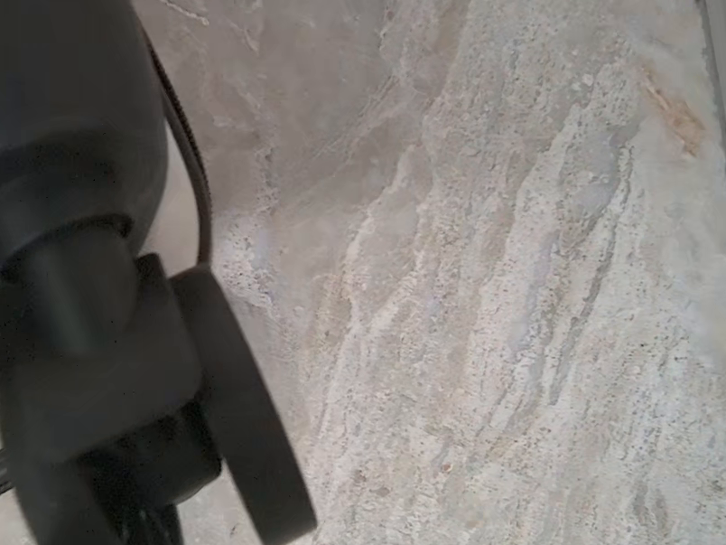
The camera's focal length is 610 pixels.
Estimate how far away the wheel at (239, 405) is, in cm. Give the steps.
True size ≈ 1.1 cm
Edges: (205, 421), (268, 392)
Apparent size = √((268 - 205)² + (421 - 392)²) = 69 px
Depth = focal length · true size / apparent size = 610 · 1.1 / 69 = 9.7 cm
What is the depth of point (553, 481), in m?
0.30
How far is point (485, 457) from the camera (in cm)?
30.0
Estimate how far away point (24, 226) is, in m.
0.09
